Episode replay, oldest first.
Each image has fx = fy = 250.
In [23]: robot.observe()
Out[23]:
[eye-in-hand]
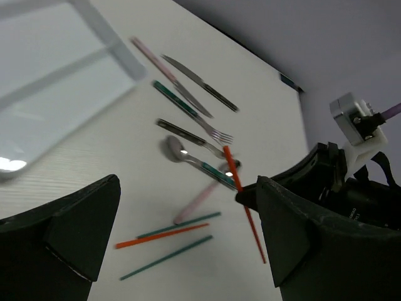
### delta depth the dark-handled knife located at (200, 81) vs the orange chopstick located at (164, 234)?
approximately 160 millimeters

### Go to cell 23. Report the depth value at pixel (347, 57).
approximately 799 millimeters

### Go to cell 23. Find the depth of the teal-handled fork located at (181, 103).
approximately 508 millimeters

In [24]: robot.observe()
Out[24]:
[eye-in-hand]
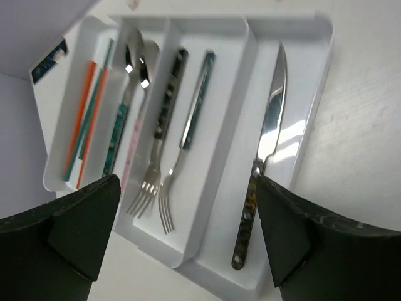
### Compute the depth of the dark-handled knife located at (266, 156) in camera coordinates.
approximately 256 millimeters

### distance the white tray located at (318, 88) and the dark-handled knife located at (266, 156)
approximately 81 millimeters

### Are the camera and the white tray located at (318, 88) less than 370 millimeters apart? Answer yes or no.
yes

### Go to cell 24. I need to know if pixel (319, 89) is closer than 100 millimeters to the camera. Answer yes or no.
no

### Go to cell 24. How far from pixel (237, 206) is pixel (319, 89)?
approximately 143 millimeters

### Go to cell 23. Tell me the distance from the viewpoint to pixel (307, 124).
approximately 919 millimeters

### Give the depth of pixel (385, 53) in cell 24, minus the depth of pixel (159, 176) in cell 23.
-223 millimeters

